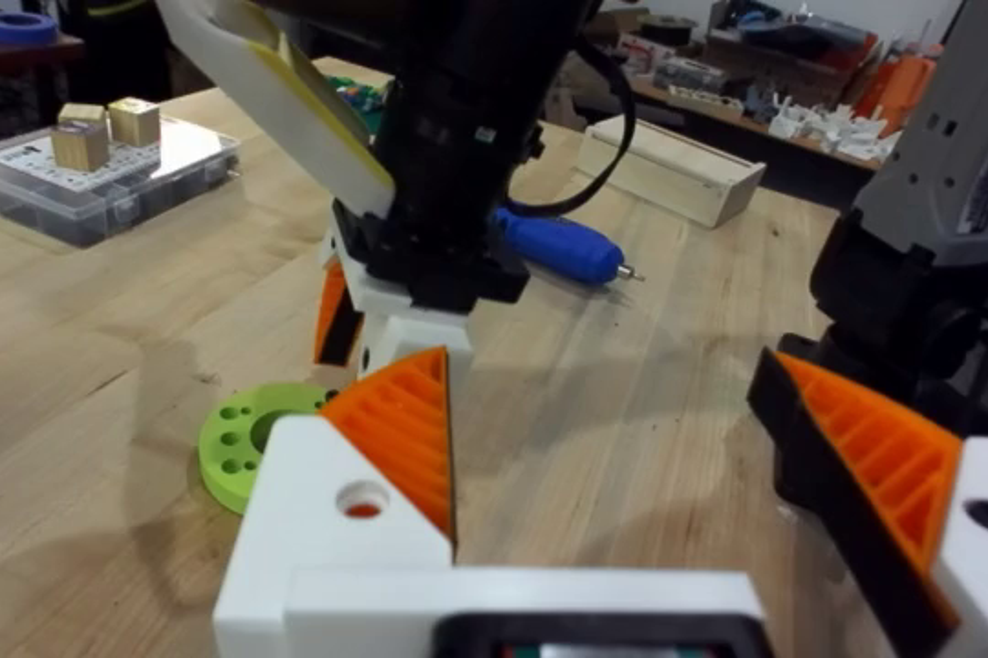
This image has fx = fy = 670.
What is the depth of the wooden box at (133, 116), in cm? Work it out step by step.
Physical size ≈ 3.9 cm
Edges: (132, 99), (137, 144)
Size in the image = √((137 − 132)² + (144 − 99)²) = 45 px
Depth = focal length × physical size ÷ size in the image = 670 × 3.9 ÷ 45 = 58.1 cm
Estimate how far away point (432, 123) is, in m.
0.242
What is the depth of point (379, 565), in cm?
9.4
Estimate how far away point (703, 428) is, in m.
0.451
